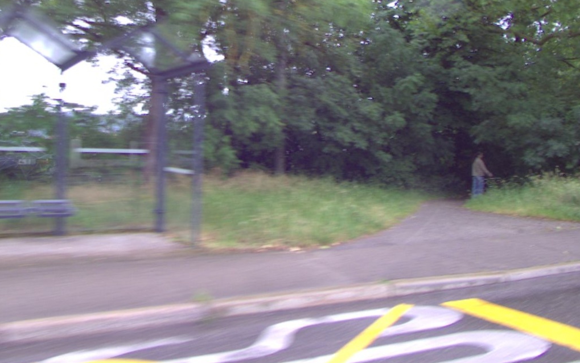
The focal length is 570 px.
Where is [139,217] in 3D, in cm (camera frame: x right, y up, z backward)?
(-245, -57, -897)

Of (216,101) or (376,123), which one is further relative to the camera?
(376,123)

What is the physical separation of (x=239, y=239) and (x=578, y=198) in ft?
26.6

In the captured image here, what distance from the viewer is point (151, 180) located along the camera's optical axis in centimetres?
1243

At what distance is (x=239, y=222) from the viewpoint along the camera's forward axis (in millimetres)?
8030

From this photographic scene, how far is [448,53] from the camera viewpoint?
76.1ft

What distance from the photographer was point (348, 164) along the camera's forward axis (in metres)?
20.6

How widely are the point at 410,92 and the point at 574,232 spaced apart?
29.0 feet

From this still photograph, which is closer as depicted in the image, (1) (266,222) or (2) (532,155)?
(1) (266,222)

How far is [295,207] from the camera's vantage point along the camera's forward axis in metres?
8.58

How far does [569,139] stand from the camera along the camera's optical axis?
16.5 m

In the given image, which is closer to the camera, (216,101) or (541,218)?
(541,218)

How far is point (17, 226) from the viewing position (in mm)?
7672

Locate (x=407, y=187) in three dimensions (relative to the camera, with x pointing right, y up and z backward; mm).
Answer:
(3726, -152, -19260)

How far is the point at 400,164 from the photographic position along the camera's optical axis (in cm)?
1943

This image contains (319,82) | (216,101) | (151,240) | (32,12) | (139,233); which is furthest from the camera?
(319,82)

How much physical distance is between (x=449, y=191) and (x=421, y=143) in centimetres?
231

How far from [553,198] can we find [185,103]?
11.3 meters

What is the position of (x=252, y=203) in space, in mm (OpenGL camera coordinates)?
(-660, -353, -9728)

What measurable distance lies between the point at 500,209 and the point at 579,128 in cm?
503

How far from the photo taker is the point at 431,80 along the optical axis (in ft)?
65.5

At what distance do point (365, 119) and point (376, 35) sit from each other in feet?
10.0

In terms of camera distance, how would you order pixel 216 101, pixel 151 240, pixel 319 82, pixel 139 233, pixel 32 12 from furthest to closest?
pixel 319 82 > pixel 216 101 > pixel 139 233 > pixel 151 240 > pixel 32 12
